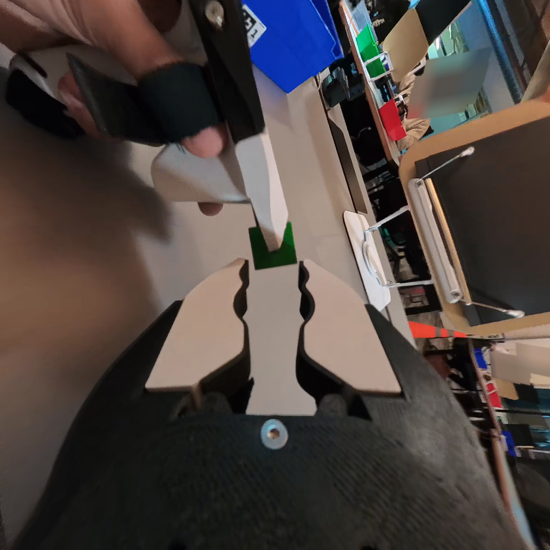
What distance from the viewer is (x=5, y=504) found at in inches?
3.59

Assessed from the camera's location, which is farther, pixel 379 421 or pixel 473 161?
pixel 473 161

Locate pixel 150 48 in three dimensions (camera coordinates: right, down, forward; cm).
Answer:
(-4.5, -8.1, 8.3)

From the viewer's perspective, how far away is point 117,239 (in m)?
0.15

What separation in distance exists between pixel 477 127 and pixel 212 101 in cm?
47.9

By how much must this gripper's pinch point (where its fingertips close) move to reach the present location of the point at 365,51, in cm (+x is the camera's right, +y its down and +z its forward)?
(67.2, -165.2, 156.9)

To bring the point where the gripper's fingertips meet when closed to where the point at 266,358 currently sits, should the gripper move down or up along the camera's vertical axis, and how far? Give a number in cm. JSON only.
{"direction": "down", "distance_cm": 8.5}

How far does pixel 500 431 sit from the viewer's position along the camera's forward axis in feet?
10.68

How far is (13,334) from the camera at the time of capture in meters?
0.10

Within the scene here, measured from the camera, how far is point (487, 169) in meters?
0.37

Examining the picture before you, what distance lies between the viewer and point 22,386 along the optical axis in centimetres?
10.2

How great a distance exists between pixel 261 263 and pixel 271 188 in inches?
1.66

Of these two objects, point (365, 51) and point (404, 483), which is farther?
point (365, 51)

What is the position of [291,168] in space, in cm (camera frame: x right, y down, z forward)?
(2.5, -16.5, 35.7)

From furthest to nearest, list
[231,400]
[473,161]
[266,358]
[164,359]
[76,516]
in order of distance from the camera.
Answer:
1. [473,161]
2. [266,358]
3. [231,400]
4. [164,359]
5. [76,516]

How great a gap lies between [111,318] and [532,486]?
4.10 metres

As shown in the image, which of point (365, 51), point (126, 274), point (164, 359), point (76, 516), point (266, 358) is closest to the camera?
point (76, 516)

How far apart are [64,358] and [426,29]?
7.445 feet

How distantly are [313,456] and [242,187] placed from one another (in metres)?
0.10

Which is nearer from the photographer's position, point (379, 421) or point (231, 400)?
point (379, 421)

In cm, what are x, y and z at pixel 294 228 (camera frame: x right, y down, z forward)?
(2.7, -6.4, 31.7)

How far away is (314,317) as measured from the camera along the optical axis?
88 millimetres

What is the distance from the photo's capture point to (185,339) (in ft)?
0.25

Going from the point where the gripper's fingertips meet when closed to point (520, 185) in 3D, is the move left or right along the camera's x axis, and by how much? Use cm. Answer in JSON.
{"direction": "right", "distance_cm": 37.9}

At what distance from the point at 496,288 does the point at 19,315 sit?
0.53 meters

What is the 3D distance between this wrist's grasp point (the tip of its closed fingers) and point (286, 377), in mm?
139

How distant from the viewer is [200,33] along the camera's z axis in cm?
8.1
